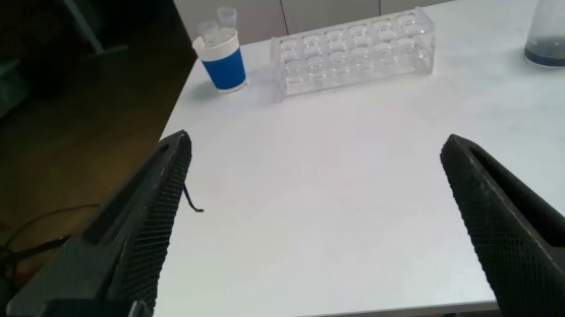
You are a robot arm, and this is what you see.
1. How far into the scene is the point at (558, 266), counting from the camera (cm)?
roughly 6.7 cm
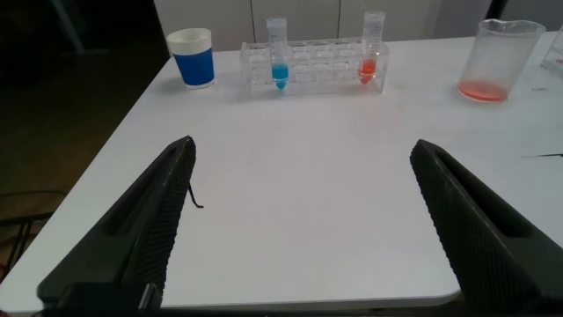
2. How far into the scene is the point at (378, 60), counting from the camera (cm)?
roughly 46.1 cm
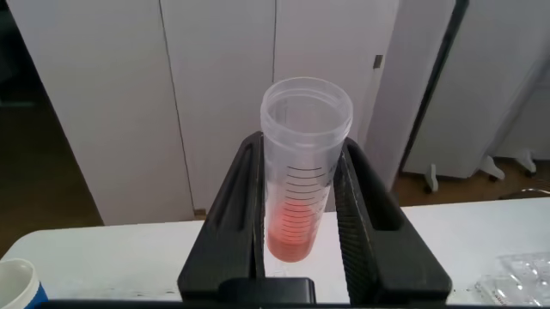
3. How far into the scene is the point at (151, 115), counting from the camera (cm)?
roughly 111.3 cm
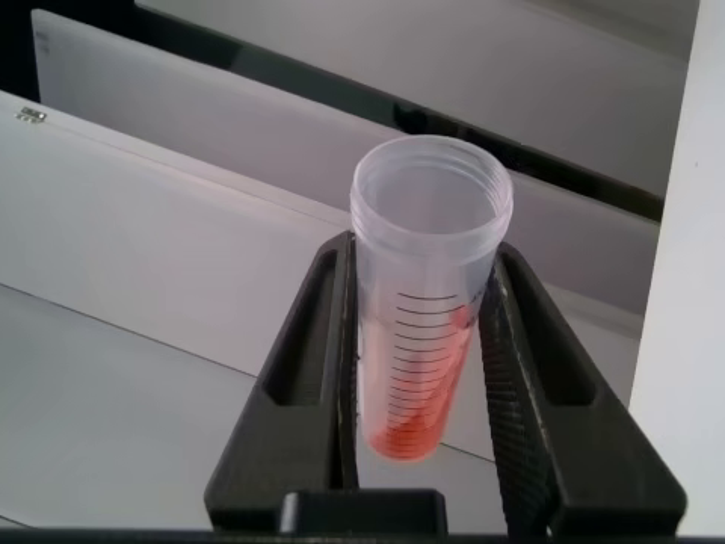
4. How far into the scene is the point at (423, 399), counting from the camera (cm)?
roughly 13.4 cm
